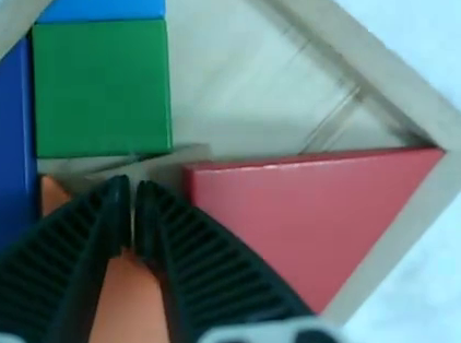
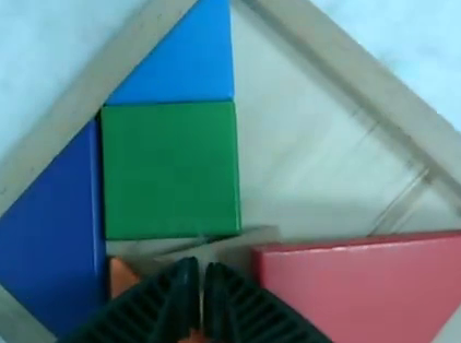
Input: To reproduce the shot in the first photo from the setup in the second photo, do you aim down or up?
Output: down
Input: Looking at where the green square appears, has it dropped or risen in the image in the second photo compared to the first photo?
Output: dropped
